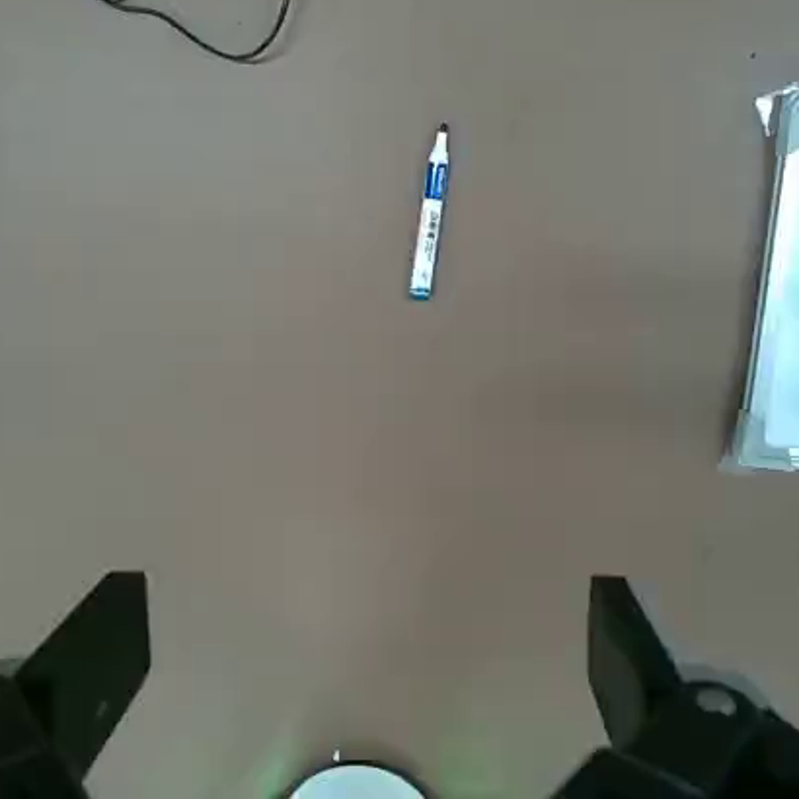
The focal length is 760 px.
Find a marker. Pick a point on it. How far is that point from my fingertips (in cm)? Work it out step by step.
Where the fingertips would meet: pixel (372, 587), depth ≈ 15.6 cm
Marker: pixel (437, 164), depth ≈ 58.1 cm
Ahead = object depth − fingertip depth = 58.1 − 15.6 = 42.5 cm
Right of the fingertips ≈ 2.7 cm
Down from the fingertips ≈ -18.7 cm
Total distance = √(ahead² + right² + down²) = √(42.5² + 2.7² + (-18.7)²) = 46.5 cm
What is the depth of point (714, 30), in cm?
56.4
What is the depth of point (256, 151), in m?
0.592
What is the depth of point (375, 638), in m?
0.671
